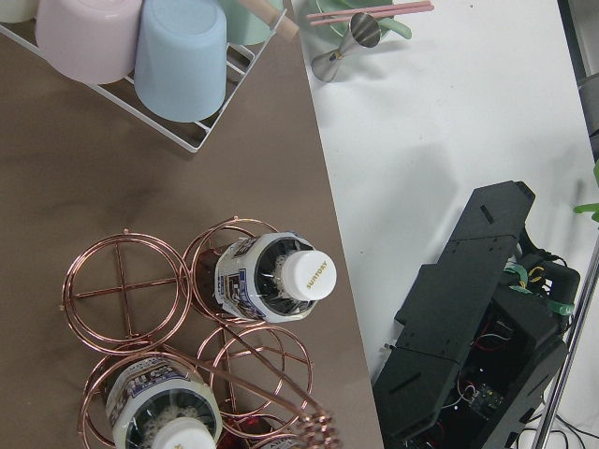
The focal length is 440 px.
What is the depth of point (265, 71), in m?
0.50
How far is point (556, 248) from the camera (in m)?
0.83
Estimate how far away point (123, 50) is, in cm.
32.1
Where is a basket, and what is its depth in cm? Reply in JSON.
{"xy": [126, 291], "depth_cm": 41.6}
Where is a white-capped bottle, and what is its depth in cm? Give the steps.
Pixel: (282, 275)
Edges: (266, 233), (274, 321)
Span in the image = sqrt((274 - 266)**2 + (321 - 233)**2) = 88 px
Physical span ~ 6.0 cm
Distance from the camera = focal length * physical span / span in the image = 440 * 6.0 / 88 = 30.0 cm
